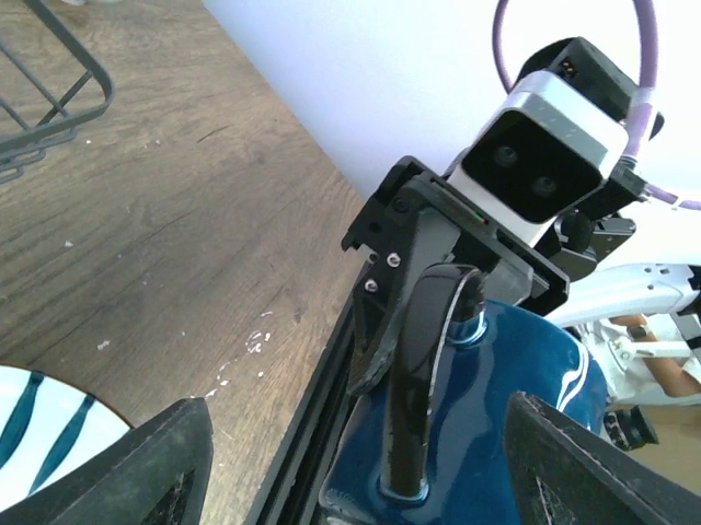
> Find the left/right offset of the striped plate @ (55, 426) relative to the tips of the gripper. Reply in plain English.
About 15.0 centimeters to the left, I think.
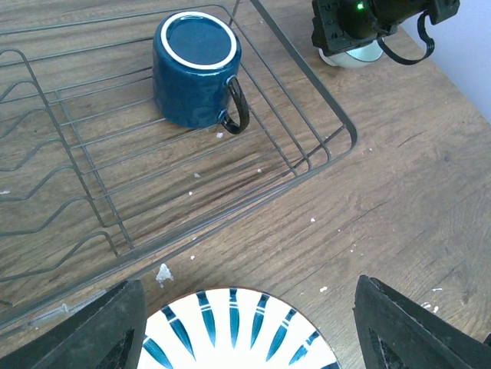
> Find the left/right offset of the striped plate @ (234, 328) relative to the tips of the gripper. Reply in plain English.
About 1.2 centimeters to the left, I think.
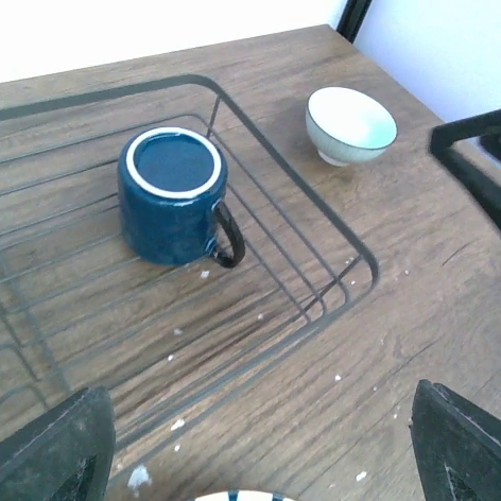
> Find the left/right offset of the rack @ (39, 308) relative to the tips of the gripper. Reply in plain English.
About 18.0 centimeters to the left, I think.
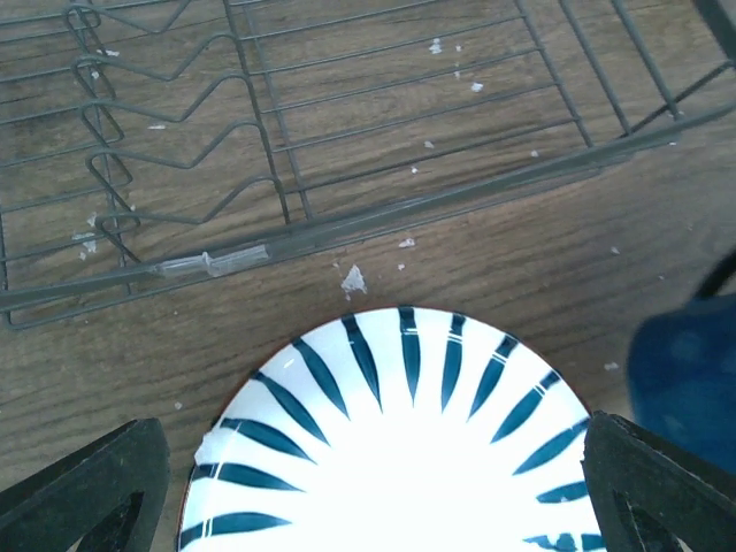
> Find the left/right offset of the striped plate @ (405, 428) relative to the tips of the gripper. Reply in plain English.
About 1.5 centimeters to the right, I think.
